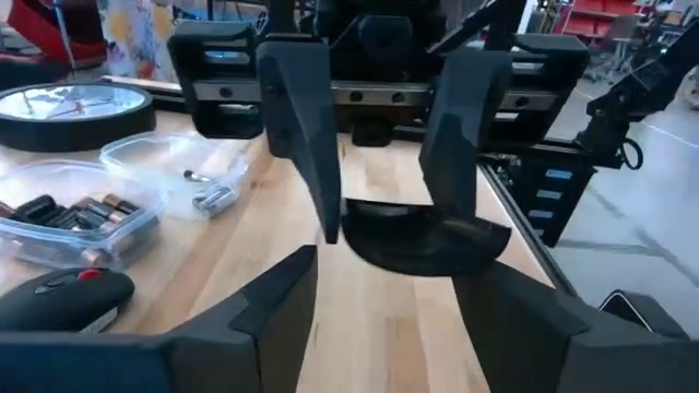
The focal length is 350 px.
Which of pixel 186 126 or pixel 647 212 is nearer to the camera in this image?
pixel 186 126

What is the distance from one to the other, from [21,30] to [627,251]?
3.813 meters

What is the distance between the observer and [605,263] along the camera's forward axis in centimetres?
160.2

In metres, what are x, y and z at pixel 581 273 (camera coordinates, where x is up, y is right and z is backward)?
(-0.320, 0.995, -1.520)

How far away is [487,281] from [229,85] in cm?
13.4

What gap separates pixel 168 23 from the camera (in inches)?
113.49

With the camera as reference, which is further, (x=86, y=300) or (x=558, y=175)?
(x=558, y=175)

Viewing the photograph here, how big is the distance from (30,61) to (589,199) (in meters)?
3.560

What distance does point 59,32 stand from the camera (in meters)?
2.269

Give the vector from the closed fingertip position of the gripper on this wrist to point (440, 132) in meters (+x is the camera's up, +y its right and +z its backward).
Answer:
(0.045, 0.024, -0.025)

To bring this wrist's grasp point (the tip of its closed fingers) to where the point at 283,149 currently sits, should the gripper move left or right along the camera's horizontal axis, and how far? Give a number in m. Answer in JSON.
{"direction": "left", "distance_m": 0.039}

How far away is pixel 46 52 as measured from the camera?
2.353 meters

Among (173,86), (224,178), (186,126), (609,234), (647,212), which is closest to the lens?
(224,178)

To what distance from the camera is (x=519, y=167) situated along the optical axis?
2.109ft

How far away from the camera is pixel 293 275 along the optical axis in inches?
3.23

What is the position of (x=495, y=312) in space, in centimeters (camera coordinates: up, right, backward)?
(-2.6, 3.3, -8.0)

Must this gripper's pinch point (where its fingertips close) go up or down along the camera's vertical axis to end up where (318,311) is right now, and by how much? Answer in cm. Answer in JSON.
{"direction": "down", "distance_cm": 7.1}

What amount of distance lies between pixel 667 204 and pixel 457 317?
269.1cm

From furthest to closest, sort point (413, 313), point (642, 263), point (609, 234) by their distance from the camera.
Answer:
point (609, 234), point (642, 263), point (413, 313)

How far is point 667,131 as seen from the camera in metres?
3.629

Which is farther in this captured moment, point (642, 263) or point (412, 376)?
point (642, 263)

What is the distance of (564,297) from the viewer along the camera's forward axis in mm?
72

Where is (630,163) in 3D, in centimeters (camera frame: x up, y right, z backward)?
(6.8, 52.1, -65.4)

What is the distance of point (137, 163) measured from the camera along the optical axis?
1.503ft

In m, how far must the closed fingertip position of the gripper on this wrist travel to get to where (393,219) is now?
0.017

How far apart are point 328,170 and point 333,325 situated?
19.4 centimetres

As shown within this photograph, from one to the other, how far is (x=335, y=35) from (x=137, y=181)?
0.917 feet
